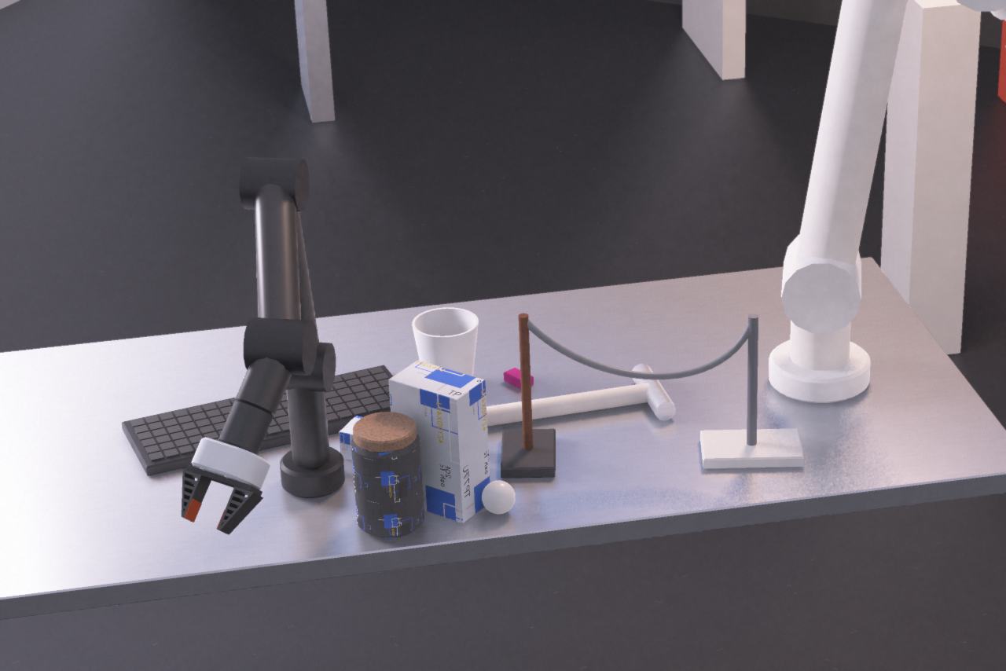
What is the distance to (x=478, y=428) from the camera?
8.725ft

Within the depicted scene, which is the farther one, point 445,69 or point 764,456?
point 445,69

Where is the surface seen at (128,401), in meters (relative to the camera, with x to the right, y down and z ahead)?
(-0.492, 0.086, 2.987)

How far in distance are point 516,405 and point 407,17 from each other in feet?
11.387

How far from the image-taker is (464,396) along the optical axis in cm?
261.7

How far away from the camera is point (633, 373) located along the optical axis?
108.37 inches

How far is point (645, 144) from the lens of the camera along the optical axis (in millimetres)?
5328

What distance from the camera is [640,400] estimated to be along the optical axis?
2.915 metres

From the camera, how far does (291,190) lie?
2.516m

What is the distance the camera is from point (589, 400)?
289.9cm

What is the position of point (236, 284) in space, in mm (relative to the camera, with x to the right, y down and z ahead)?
(-553, -107, 4724)

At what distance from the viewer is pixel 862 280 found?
3.231 metres

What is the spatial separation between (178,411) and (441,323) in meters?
0.360

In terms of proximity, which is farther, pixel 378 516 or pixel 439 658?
pixel 439 658

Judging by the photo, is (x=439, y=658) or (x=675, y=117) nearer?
(x=439, y=658)

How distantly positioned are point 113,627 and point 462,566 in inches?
22.46

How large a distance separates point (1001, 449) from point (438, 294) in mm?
2011
